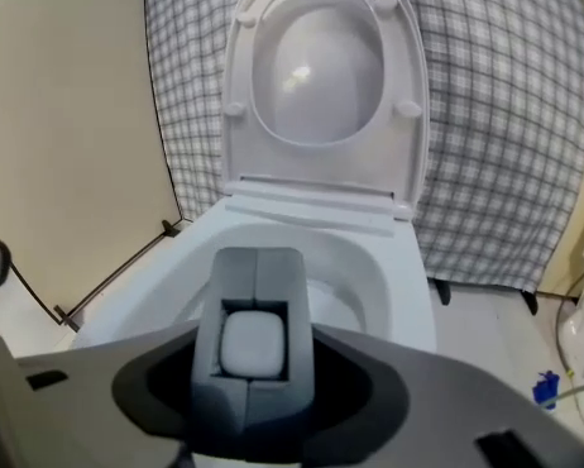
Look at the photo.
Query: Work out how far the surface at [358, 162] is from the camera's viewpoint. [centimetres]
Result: around 30.7 cm
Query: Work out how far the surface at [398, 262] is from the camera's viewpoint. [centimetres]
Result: around 23.9 cm
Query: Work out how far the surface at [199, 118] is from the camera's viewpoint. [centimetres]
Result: around 64.5 cm
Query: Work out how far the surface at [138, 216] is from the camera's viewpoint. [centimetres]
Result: around 76.0 cm
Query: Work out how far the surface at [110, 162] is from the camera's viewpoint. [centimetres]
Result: around 56.5 cm
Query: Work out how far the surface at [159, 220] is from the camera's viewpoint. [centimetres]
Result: around 89.6 cm
